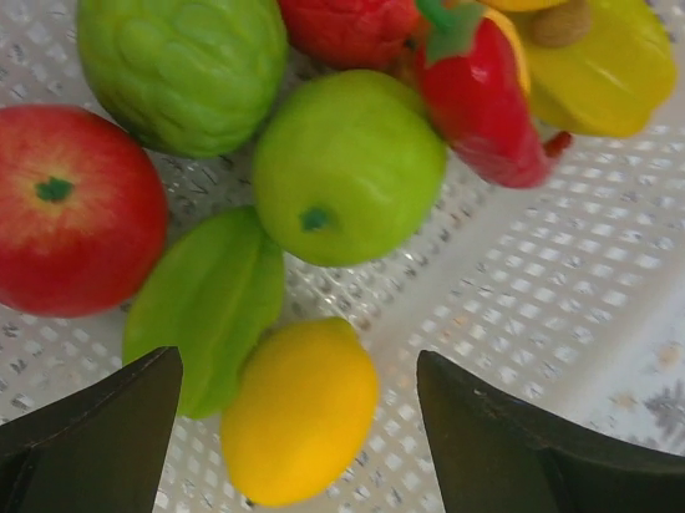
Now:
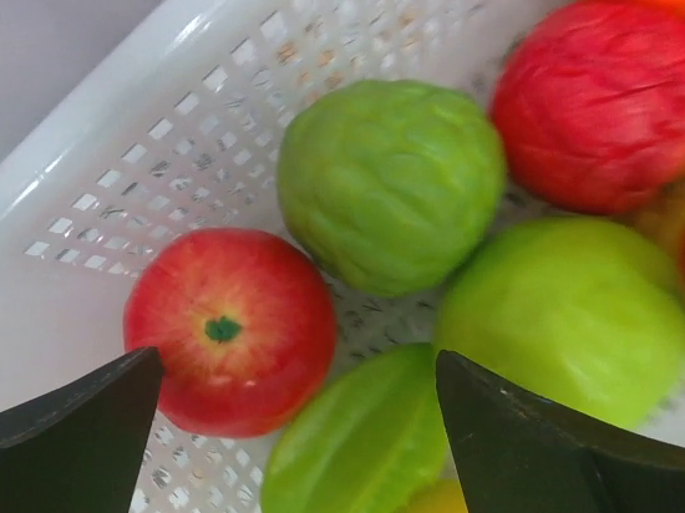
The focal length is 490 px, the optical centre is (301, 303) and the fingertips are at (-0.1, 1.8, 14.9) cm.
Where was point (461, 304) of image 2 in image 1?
[269, 149]
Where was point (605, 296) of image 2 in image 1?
[375, 118]
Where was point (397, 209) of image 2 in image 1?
[197, 58]
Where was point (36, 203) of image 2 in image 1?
out of view
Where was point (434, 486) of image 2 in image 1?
[276, 325]
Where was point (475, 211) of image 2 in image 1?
[265, 59]
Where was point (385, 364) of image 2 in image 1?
[217, 224]
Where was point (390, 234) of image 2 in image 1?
[195, 84]
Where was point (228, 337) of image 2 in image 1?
[61, 196]
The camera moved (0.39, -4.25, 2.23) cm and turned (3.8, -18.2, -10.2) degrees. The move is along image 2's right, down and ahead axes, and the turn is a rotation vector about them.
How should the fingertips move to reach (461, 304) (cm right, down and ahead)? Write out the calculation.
In image 1: (269, 149)
Lens distortion: small
Corrected for the turn = (269, 149) rotated by (-3.8, 18.2, 10.2) degrees = (452, 190)
Shift in y = 190 - 304 = -114 px
Pixels from centre = 190 - 303 = -113 px
Depth = (focal length * move down - pixels from centre * move ahead) / shift = (490 * (-4.25) - (-113) * 2.23) / (-114) = (-2082.5 - (-251.99)) / (-114) = -1830.51 / (-114) = 16.1 cm
Right of the camera = (x - centre x) * depth / focal length = (461 - 301) * 16.1 / 490 = 5.3 cm
Down from the camera = (y - centre y) * depth / focal length = (304 - 303) * 16.1 / 490 = 0.0 cm
Offset = (right, down, depth) - fingertips = (5.3, 0.0, 16.1) - (-0.1, 1.8, 14.9) = (5.4, -1.8, 1.2) cm
Would closing now pinch that exact spot? no
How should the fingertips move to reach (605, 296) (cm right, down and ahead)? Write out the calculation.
In image 1: (375, 118)
Lens distortion: small
Corrected for the turn = (375, 118) rotated by (-3.8, 18.2, 10.2) degrees = (577, 167)
Shift in y = 167 - 296 = -129 px
Pixels from centre = 167 - 303 = -136 px
Depth = (focal length * move down - pixels from centre * move ahead) / shift = (490 * (-4.25) - (-136) * 2.23) / (-129) = (-2082.5 - (-303.28)) / (-129) = -1779.22 / (-129) = 13.8 cm
Right of the camera = (x - centre x) * depth / focal length = (605 - 301) * 13.8 / 490 = 8.6 cm
Down from the camera = (y - centre y) * depth / focal length = (296 - 303) * 13.8 / 490 = -0.2 cm
Offset = (right, down, depth) - fingertips = (8.6, -0.2, 13.8) - (-0.1, 1.8, 14.9) = (8.7, -2.0, -1.1) cm
Would closing now pinch that exact spot? no
